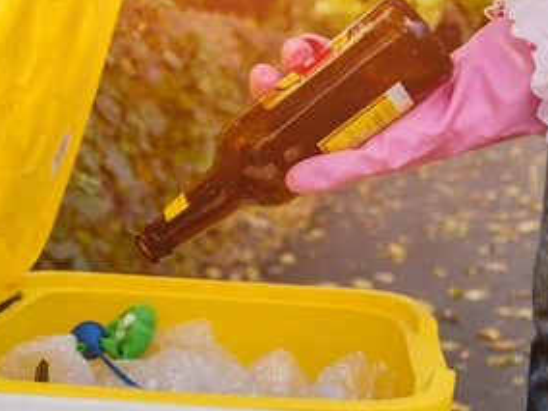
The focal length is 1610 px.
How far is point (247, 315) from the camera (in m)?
1.361
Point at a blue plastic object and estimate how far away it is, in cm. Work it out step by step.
Pixel: (95, 350)
Edges: (78, 325), (136, 388)
Size in the image = √((136 - 78)² + (388 - 325)²) = 86 px
True size ≈ 7.0 cm
Depth = focal length · true size / size in the image = 1610 · 7.0 / 86 = 131.0 cm
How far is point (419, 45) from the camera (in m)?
1.149
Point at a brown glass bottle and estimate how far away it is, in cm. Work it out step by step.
Pixel: (309, 120)
Edges: (139, 247), (425, 27)
Size in the image = √((425 - 139)² + (247 - 27)²) = 361 px
True size ≈ 26.2 cm
Depth = focal length · true size / size in the image = 1610 · 26.2 / 361 = 116.8 cm
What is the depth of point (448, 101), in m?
1.059
